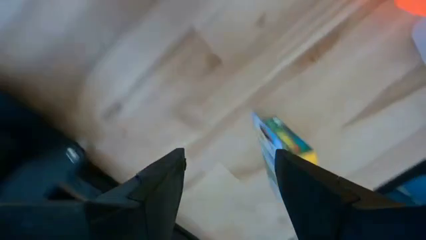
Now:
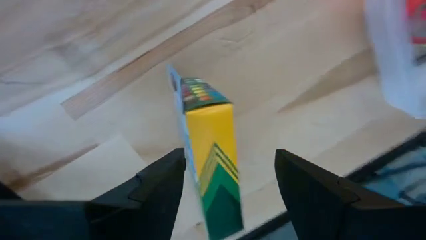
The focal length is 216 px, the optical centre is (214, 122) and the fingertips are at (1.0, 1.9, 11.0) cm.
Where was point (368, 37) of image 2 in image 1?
[419, 56]
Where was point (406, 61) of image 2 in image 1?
out of view
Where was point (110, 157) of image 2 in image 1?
[214, 181]
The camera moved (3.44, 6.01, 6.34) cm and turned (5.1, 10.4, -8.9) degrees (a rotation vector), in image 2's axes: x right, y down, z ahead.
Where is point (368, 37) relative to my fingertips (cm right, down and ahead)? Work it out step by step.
Same point in image 1: (419, 56)
Lens distortion: small
With the camera's turn undone = (419, 56) rotated by (-5.1, -10.4, 8.9) degrees = (357, 109)
Parallax in y = 109 - 37 = 72 px
Pixels from centre = 109 - 122 = -13 px
Depth = (focal length × move down - pixels from centre × move ahead) / parallax = (216 × 6.01 - (-13) × 6.34) / 72 = (1298.16 - (-82.42)) / 72 = 1380.58 / 72 = 19.2 cm
Right of the camera = (x - centre x) × depth / focal length = (368 - 214) × 19.2 / 216 = 13.7 cm
Down from the camera = (y - centre y) × depth / focal length = (37 - 122) × 19.2 / 216 = -7.6 cm
From the fingertips = (right, down, depth) - fingertips = (13.7, -7.6, 19.2) - (1.0, 1.9, 11.0) = (12.7, -9.5, 8.2) cm
Is that point where the fingertips would close? no
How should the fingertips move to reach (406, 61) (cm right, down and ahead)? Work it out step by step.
Same point in image 1: out of view, so can't triangulate
Depth by eye ≈ 18.4 cm
Right of the camera ≈ 16.5 cm
Down from the camera ≈ -5.3 cm
From the fingertips = (right, down, depth) - fingertips = (16.5, -5.3, 18.4) - (1.0, 1.9, 11.0) = (15.5, -7.2, 7.4) cm
Is that point where the fingertips would close? no
